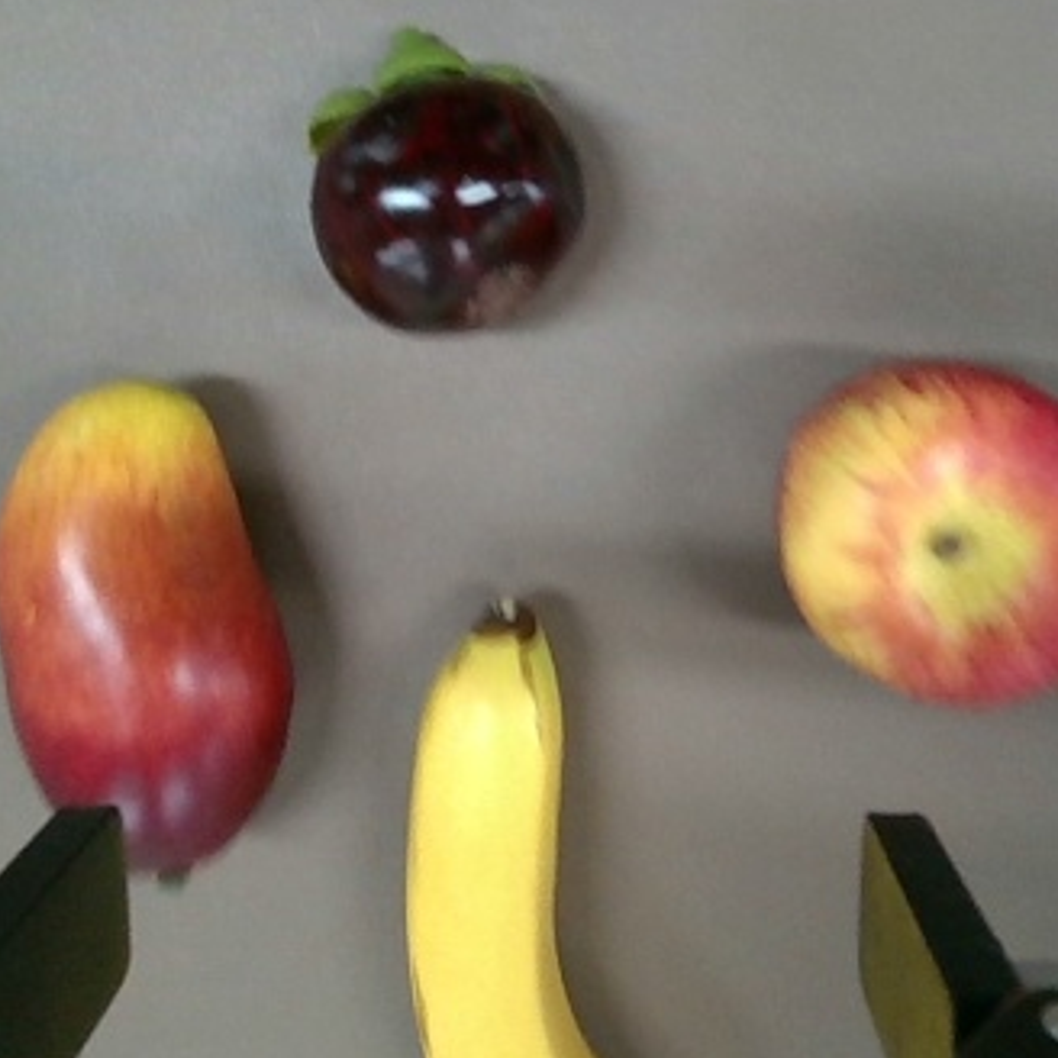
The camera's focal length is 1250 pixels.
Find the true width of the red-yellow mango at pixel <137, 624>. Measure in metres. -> roughly 0.063 metres
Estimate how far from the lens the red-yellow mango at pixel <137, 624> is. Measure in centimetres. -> About 28.1 centimetres from the camera.
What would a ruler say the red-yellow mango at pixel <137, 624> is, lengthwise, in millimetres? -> Around 113 millimetres, longest side.
